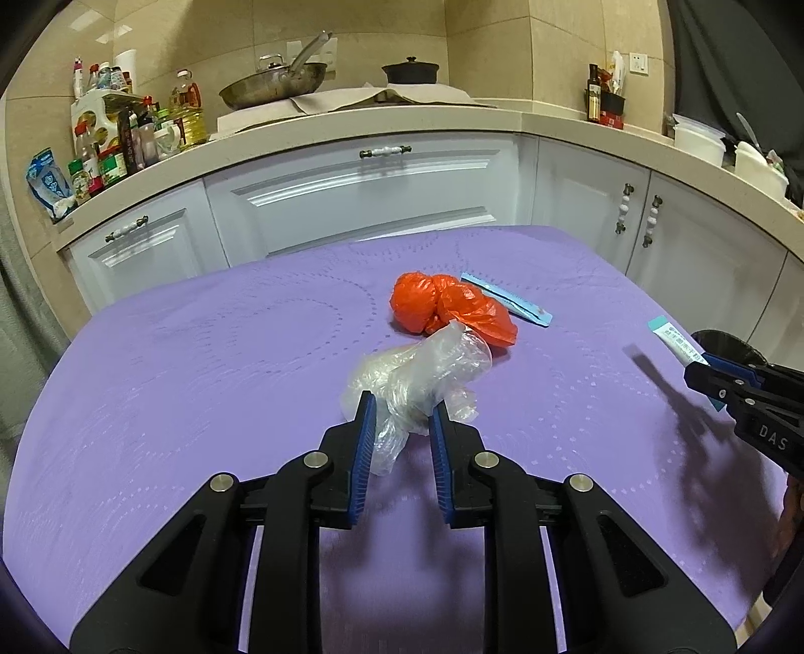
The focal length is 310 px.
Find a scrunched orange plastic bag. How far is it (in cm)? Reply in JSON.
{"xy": [425, 303], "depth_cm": 22.1}
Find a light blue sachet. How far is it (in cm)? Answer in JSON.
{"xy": [520, 307], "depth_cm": 24.5}
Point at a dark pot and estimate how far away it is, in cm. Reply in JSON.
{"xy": [414, 71], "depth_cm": 71.0}
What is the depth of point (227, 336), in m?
0.253
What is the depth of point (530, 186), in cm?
77.1
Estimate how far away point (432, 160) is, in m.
0.668
